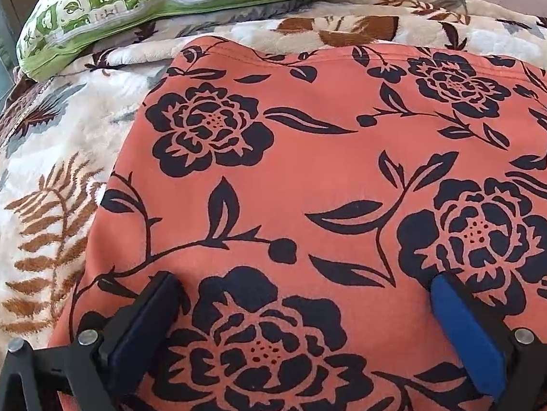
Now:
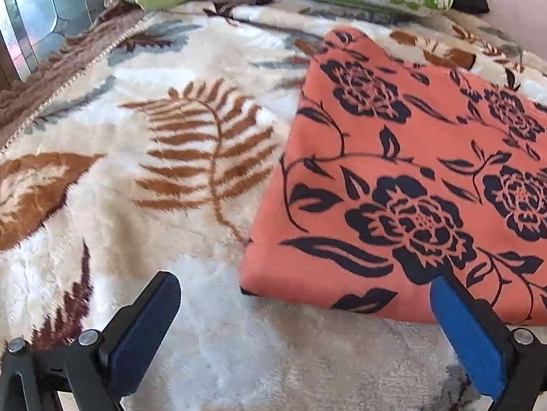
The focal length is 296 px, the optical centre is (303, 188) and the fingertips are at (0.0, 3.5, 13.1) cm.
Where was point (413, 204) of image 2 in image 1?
[252, 323]
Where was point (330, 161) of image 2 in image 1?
[133, 272]
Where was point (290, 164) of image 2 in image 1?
[84, 289]
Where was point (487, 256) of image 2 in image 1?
[395, 383]
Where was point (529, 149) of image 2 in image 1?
[490, 132]
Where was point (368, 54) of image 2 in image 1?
[225, 66]
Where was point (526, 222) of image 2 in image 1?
[482, 291]
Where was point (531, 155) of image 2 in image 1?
[494, 141]
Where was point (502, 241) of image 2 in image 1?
[428, 349]
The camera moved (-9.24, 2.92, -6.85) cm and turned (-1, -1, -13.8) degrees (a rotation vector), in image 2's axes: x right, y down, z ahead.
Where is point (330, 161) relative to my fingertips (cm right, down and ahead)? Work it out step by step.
Same point in image 1: (133, 272)
Lens distortion: too large to triangulate
Depth by eye ≈ 17.2 cm
Right of the camera = (x - centre x) · depth / focal length = (330 - 303) · 17.2 / 296 = 1.6 cm
Down from the camera = (y - centre y) · depth / focal length = (161 - 188) · 17.2 / 296 = -1.6 cm
From the fingertips = (right, down, depth) - fingertips = (1.6, -1.6, 17.2) - (0.0, 3.5, 13.1) = (1.6, -5.1, 4.1) cm
If I closed now, would that point be between the fingertips? no
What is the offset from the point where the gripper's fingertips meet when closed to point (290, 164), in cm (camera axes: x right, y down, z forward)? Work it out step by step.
Same point in image 1: (84, 289)
Lens distortion: too large to triangulate
Depth by eye ≈ 16.2 cm
Right of the camera = (x - centre x) · depth / focal length = (290 - 303) · 16.2 / 296 = -0.7 cm
Down from the camera = (y - centre y) · depth / focal length = (164 - 188) · 16.2 / 296 = -1.3 cm
From the fingertips = (right, down, depth) - fingertips = (-0.7, -1.3, 16.2) - (0.0, 3.5, 13.1) = (-0.7, -4.8, 3.1) cm
If I closed now, would that point be between the fingertips? no
